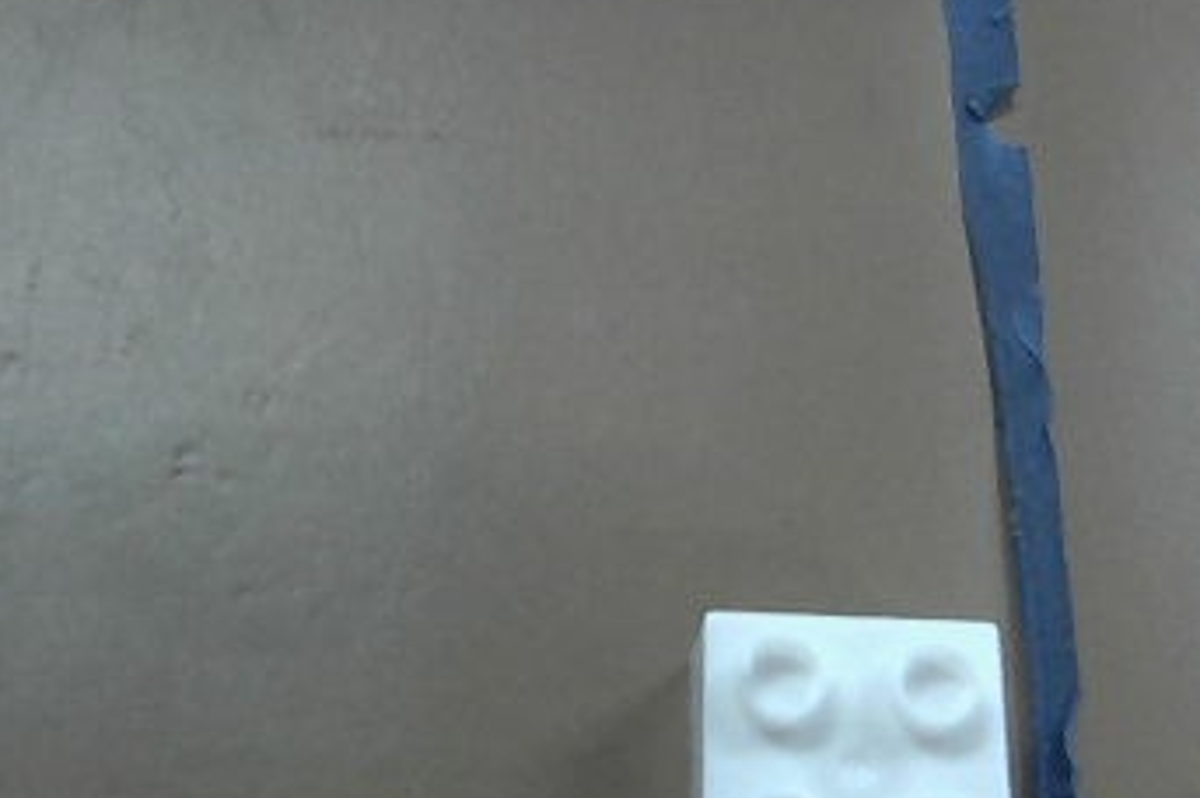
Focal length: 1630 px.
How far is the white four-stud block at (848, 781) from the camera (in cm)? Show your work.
Real span ≈ 3.2 cm
Opposite edges: (696, 779), (1007, 784)
Span in pixels = sqrt((1007 - 696)^2 + (784 - 779)^2) = 311 px
Depth = focal length * real span / span in pixels = 1630 * 3.2 / 311 = 16.8 cm
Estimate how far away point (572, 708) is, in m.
0.19
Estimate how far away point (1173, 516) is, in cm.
20.3
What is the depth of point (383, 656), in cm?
18.8
